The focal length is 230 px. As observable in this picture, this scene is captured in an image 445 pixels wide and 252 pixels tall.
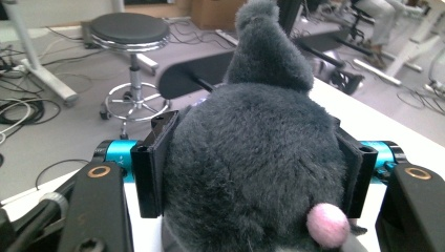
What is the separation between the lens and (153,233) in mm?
244

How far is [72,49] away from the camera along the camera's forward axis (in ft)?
5.379

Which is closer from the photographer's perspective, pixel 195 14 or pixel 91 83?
pixel 91 83

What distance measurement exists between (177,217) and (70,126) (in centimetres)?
128.3

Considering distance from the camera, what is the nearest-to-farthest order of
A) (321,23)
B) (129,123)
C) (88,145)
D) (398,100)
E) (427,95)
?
1. (88,145)
2. (129,123)
3. (398,100)
4. (427,95)
5. (321,23)

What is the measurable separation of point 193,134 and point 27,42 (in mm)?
1594

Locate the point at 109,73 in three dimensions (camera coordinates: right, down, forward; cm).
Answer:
(-75.8, -35.4, 150.8)

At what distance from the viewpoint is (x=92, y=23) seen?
874mm

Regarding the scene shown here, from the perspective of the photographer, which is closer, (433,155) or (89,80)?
(433,155)

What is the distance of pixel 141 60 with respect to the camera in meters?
1.591

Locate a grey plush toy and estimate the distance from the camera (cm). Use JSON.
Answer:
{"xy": [257, 173], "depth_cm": 7.0}

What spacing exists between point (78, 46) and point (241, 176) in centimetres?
203.6

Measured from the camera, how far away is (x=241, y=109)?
7.8 cm

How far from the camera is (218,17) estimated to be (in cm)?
244.0

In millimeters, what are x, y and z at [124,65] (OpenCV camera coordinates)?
(-698, -430, 1613)

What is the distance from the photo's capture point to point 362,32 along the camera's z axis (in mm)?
3265

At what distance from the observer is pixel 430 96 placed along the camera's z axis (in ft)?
7.304

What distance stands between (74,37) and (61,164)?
4.187ft
